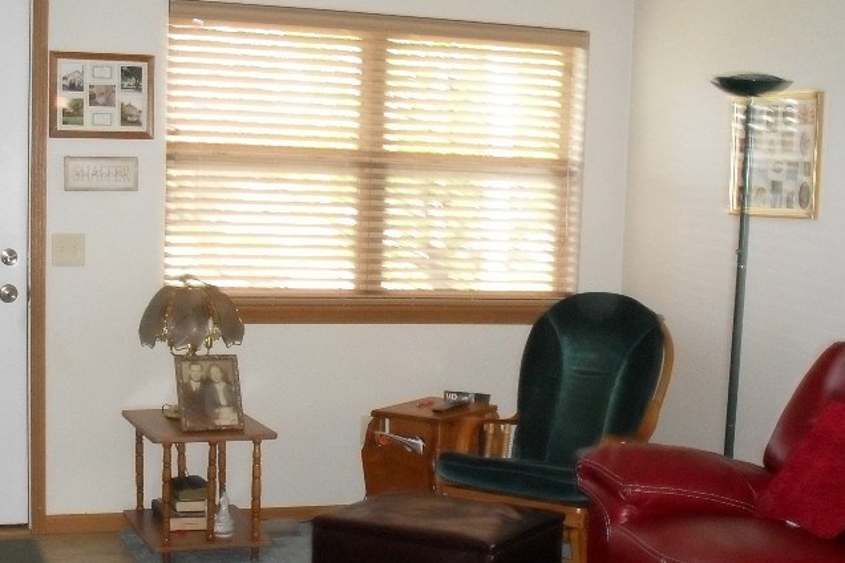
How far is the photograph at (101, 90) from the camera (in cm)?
522.9
